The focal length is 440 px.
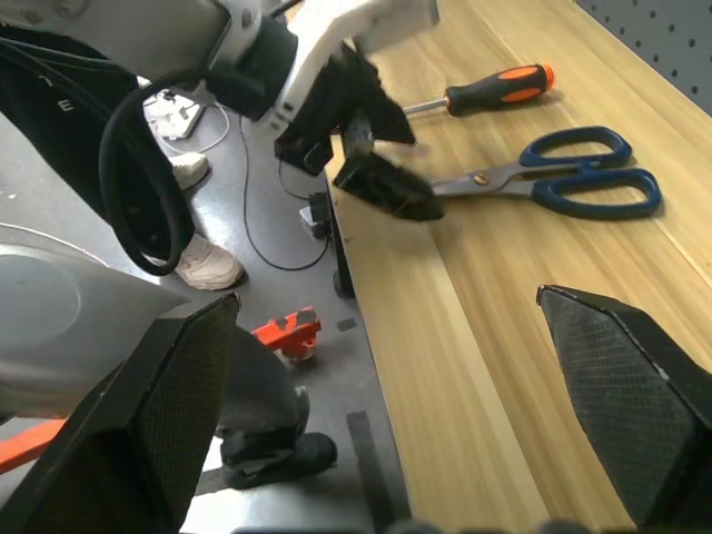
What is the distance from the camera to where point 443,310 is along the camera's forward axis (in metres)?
0.25

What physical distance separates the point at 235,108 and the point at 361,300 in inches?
4.89

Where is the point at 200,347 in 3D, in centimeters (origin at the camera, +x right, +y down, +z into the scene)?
(-2.8, 1.5, 8.1)

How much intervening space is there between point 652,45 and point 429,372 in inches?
13.33

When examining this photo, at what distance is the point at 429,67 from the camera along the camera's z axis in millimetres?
388

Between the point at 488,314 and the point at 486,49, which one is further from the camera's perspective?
the point at 486,49

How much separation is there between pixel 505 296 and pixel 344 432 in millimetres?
757

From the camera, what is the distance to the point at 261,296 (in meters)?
1.11

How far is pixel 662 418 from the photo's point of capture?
2.50 inches

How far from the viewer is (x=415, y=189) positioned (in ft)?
0.83

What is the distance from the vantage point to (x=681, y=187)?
0.28 meters

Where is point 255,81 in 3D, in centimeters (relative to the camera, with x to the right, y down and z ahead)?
(-4.7, -9.2, 21.6)

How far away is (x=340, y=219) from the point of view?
0.952 feet

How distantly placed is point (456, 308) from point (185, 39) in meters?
0.19

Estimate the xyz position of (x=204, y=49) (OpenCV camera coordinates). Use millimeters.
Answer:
(-70, -106, 209)

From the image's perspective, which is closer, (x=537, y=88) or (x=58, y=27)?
(x=58, y=27)

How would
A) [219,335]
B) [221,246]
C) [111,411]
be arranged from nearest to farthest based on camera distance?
[111,411], [219,335], [221,246]

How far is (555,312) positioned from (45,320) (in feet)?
0.80

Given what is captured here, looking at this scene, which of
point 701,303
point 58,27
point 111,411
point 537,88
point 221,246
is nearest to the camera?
point 111,411

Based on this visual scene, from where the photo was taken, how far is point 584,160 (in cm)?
29.0

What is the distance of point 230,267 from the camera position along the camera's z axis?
108.5 cm

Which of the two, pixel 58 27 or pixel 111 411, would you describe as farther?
pixel 58 27

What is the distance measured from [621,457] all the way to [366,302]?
0.19 meters
